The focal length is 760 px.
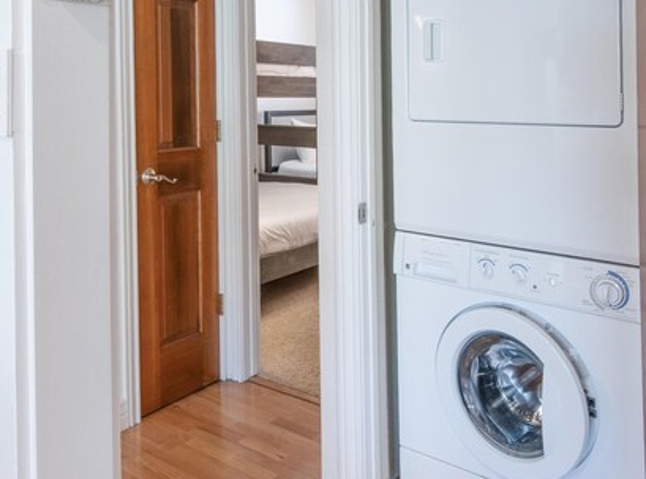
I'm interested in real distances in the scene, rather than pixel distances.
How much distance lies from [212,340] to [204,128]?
902 millimetres

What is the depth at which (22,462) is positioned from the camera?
3.79ft

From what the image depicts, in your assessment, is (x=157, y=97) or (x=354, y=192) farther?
(x=157, y=97)

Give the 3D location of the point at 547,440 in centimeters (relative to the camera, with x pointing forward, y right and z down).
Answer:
(183, 52, 47)

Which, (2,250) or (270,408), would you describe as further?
(270,408)

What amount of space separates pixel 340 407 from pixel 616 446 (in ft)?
2.33

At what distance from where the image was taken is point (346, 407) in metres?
2.11

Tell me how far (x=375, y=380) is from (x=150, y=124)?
1370mm

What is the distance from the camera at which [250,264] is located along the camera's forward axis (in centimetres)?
328

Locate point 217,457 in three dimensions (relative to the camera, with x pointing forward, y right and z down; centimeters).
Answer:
(261, -37, 75)

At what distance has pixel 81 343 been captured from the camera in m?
1.20

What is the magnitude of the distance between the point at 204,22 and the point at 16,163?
6.91 ft

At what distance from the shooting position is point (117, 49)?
265cm

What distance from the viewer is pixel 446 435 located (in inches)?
80.6

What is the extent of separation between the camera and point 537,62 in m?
1.77

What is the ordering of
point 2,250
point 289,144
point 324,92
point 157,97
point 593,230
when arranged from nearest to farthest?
1. point 2,250
2. point 593,230
3. point 324,92
4. point 157,97
5. point 289,144

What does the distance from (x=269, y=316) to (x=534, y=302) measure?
2660 mm

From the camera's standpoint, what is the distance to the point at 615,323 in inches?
68.4

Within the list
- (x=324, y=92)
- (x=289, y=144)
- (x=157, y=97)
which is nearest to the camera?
(x=324, y=92)

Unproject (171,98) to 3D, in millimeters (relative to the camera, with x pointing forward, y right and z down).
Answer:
(2955, -594, -551)

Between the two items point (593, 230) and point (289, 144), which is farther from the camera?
point (289, 144)

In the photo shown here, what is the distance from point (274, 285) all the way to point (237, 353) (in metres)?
1.80

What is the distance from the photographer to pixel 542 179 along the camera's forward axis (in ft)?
5.89
